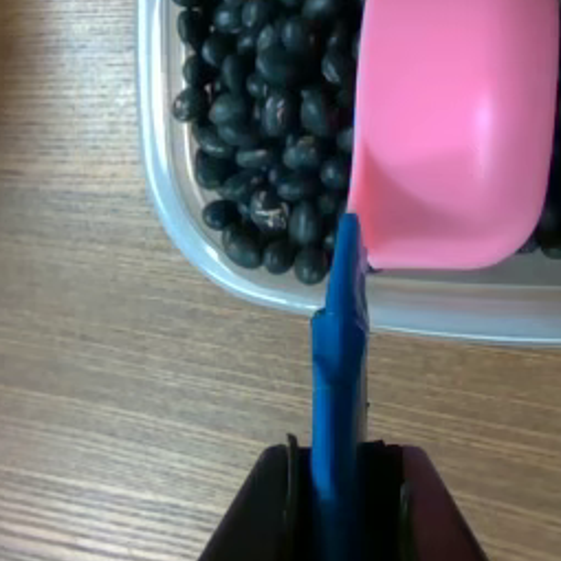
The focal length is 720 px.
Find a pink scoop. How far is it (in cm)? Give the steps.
Location: (460, 20)
Endpoints: (358, 91), (556, 106)
Size in pixels = √((556 - 358)² + (106 - 91)²) = 199 px
Physical size ≈ 3.6 cm
Depth = focal length × physical size / size in pixels = 720 × 3.6 / 199 = 13.0 cm
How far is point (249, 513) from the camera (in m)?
0.073
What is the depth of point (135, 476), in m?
0.279
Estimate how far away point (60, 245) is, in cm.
27.7
